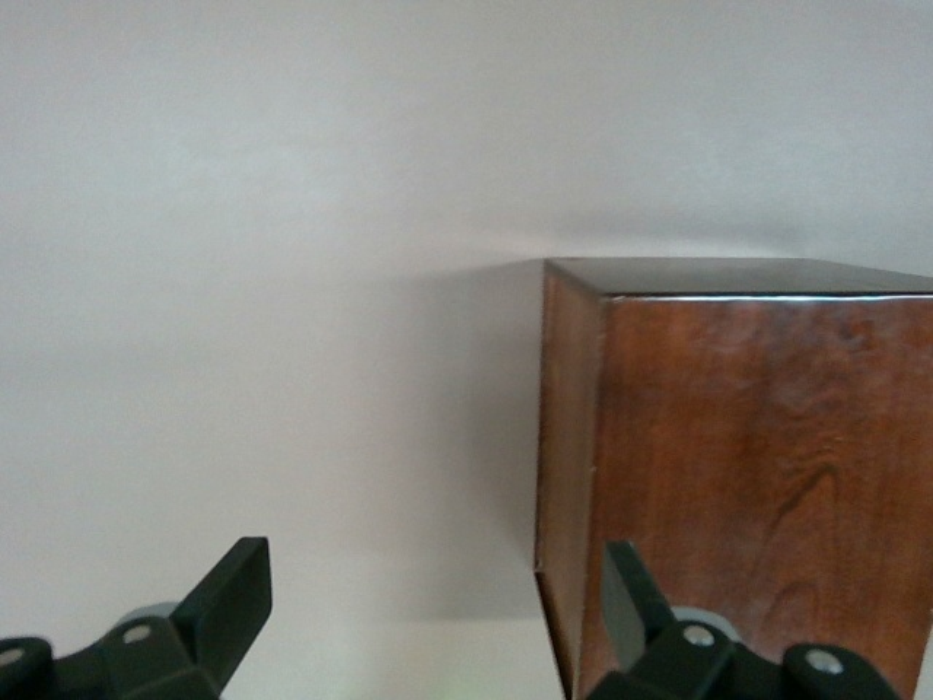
distance camera the block
(Unit: millimeters) Just the number. -> 357
Which way is the block, left or right of the gripper jaws? -> right
Is it an upward or downward move in the gripper's image to point at the block? -> up
